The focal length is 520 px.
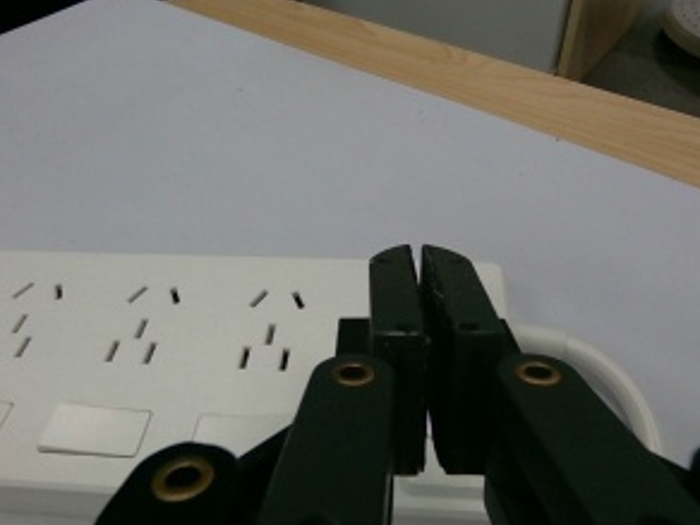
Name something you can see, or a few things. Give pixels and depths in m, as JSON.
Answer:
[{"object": "white power strip", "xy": [140, 353], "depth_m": 0.168}]

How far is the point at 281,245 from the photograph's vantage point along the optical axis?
0.754 feet

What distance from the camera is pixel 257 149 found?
28.1 centimetres

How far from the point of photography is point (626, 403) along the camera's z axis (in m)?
0.161

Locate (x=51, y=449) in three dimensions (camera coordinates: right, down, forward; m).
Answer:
(-0.083, 0.052, 0.149)

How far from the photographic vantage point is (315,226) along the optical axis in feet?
0.777

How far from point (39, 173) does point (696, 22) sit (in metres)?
1.698

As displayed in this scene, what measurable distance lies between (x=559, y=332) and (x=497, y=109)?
19.4 cm

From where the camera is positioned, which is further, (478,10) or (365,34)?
(478,10)

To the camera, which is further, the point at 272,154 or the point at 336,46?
the point at 336,46

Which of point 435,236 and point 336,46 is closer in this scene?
point 435,236

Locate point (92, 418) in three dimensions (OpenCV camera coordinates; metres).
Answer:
(-0.074, 0.045, 0.154)

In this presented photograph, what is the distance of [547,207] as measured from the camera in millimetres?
232

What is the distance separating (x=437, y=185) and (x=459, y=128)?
0.166 ft

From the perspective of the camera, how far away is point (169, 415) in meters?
0.152

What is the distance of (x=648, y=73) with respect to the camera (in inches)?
55.72

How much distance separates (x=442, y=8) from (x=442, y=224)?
1317 millimetres

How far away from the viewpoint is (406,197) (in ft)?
0.802
